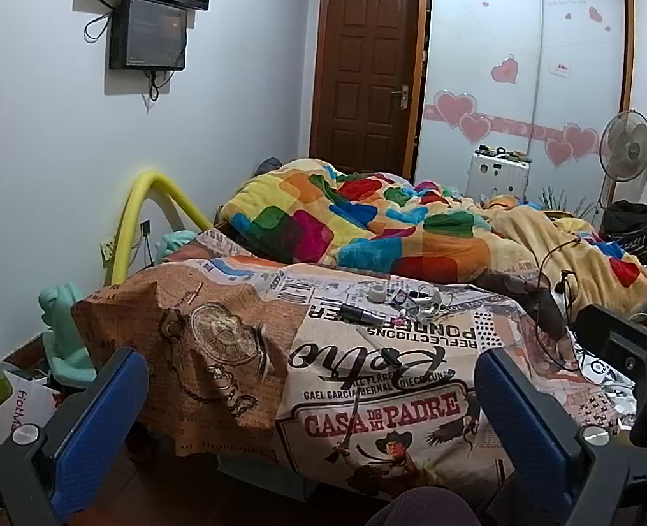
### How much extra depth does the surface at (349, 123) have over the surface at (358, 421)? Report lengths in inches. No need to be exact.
103 inches more distance.

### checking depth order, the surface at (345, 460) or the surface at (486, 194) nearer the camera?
The surface at (345, 460).

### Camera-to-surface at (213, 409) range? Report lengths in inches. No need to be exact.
24 inches or so.

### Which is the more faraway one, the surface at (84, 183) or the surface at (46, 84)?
The surface at (84, 183) is further.

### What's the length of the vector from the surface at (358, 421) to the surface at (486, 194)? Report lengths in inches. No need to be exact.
My estimate is 76 inches.

